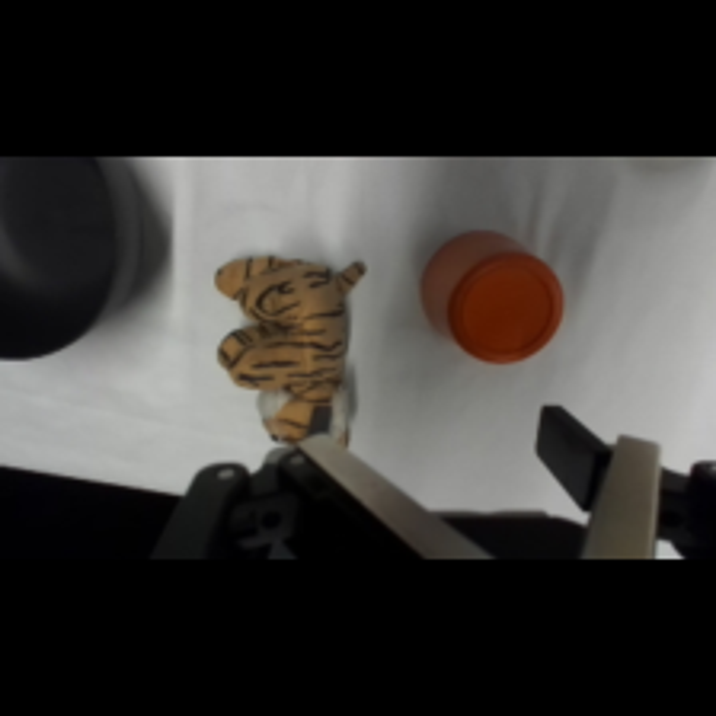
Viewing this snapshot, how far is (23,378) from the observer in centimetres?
32.8

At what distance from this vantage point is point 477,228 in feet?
0.854

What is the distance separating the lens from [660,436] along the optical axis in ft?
0.949

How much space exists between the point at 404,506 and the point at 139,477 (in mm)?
345

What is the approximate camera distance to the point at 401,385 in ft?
0.978

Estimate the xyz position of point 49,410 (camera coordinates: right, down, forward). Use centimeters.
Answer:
(-26.9, 4.2, 33.5)

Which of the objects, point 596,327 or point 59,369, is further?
point 59,369

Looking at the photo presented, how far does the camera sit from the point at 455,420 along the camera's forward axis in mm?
302

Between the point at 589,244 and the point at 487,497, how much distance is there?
20.5 cm

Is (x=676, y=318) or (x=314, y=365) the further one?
(x=676, y=318)

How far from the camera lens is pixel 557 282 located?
19.0cm

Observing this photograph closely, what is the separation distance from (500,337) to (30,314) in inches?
12.74

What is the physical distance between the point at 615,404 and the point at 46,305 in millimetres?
430

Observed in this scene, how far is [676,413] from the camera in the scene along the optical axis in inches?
11.17

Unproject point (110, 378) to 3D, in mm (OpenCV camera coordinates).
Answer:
(-206, 13, 320)

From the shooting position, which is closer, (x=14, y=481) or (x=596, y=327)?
(x=596, y=327)

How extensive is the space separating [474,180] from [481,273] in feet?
0.322

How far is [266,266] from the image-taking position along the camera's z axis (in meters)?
0.262

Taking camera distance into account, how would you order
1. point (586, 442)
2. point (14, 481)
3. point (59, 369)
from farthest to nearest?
point (14, 481) → point (59, 369) → point (586, 442)

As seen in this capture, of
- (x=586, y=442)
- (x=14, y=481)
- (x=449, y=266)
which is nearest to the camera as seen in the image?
(x=586, y=442)

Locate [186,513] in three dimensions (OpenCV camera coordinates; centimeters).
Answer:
(-3.9, 3.4, 8.7)

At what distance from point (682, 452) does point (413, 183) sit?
0.281m

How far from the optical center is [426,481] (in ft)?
1.050
